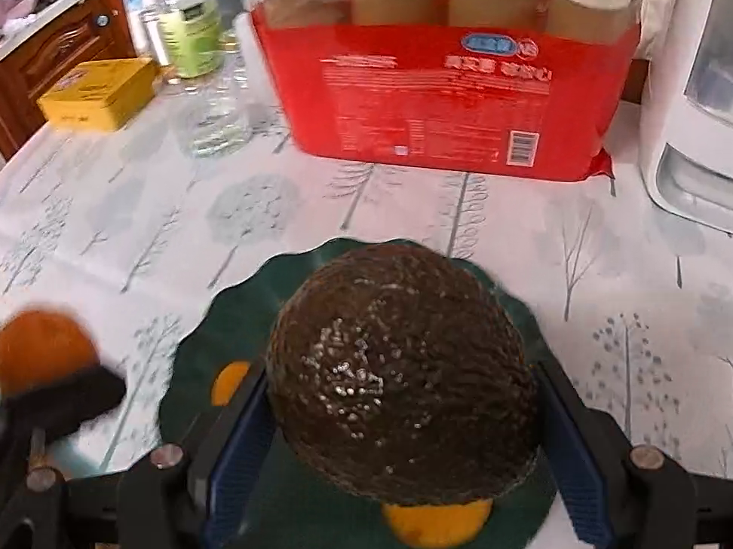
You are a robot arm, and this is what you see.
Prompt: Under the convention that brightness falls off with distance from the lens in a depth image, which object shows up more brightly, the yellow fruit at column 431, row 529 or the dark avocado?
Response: The dark avocado

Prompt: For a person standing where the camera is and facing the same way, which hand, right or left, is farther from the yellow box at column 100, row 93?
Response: Right

